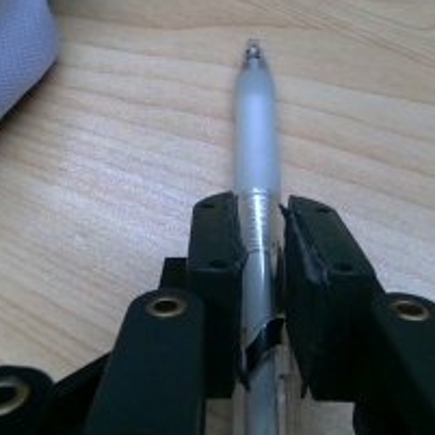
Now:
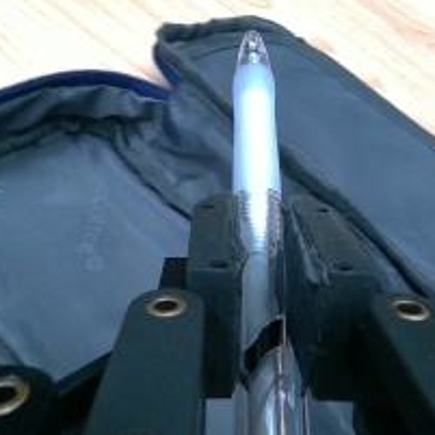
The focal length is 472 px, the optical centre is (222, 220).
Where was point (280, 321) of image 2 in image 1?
moved
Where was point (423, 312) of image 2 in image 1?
on the gripper
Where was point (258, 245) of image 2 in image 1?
moved
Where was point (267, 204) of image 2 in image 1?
moved
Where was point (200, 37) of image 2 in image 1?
out of view
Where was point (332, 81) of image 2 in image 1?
out of view
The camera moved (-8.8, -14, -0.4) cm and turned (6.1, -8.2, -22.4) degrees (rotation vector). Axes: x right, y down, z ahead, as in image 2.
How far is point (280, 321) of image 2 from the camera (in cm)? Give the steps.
Same point in image 1: it moved, so can't triangulate
Estimated depth ≈ 9.3 cm
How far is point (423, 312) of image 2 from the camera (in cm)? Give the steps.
Same point in image 1: it moves with the camera, so can't triangulate
Estimated depth ≈ 7.1 cm
